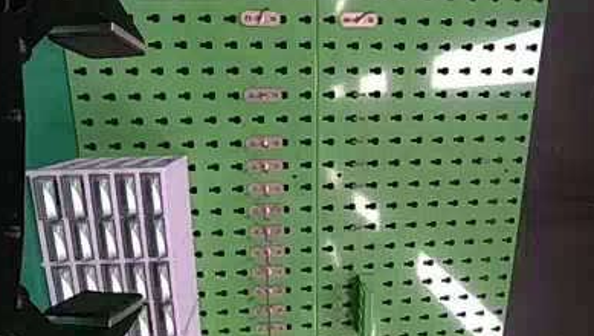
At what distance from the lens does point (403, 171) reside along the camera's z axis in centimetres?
74.7

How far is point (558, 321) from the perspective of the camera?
201.5cm

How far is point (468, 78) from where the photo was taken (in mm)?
718

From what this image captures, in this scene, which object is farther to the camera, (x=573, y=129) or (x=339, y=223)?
(x=573, y=129)

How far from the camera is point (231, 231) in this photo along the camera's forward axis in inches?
29.23

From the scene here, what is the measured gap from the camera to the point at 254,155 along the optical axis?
0.715 metres

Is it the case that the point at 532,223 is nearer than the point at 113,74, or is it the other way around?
the point at 113,74

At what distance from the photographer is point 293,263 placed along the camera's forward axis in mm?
769

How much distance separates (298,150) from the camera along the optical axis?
72.0 cm

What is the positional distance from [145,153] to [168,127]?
74mm

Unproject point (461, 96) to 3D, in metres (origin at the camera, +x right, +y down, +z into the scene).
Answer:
(0.367, -0.158, 0.730)

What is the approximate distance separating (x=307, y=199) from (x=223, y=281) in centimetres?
27.6

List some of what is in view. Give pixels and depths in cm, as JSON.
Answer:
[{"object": "pegboard", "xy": [403, 141], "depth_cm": 73.5}]

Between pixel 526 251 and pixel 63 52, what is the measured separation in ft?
7.526

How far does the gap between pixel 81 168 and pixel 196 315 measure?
0.403 m

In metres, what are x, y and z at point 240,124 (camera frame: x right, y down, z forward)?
(-0.119, -0.092, 0.700)

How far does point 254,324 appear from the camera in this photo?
78.9cm

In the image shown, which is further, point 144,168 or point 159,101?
point 159,101
